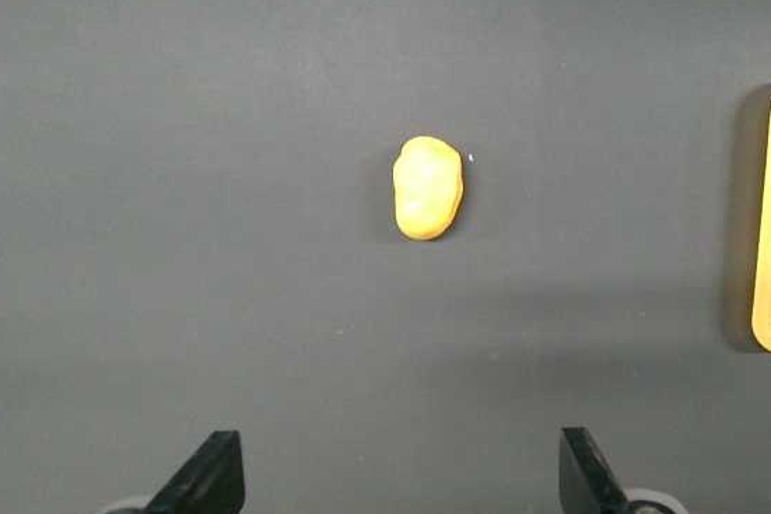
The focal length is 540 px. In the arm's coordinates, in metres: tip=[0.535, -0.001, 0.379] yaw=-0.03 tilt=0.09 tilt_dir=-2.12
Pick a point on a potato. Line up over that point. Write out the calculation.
Potato: at (428, 188)
Going straight down, the gripper lands at: (442, 260)
Gap right in the picture ≈ -0.009 m
Gap up in the picture ≈ 0.073 m
Picture right, in the arm's axes = (cos(yaw), sin(yaw)) = (cos(-0.03), sin(-0.03)) = (1.000, -0.030)
Picture up, in the arm's axes = (-sin(yaw), cos(yaw)) = (0.030, 1.000)
Move = gap right × picture right + gap up × picture up = -0.009 × (1.000, -0.030) + 0.073 × (0.030, 1.000) = (-0.007, 0.073) m
Target = tip + move = (0.535, -0.001) + (-0.007, 0.073) = (0.528, 0.072) m
Length of the move = √((-0.007)² + 0.073²) = 0.073 m
Lined up already (within 0.02 m)? 0.073 ≥ 0.02, so no
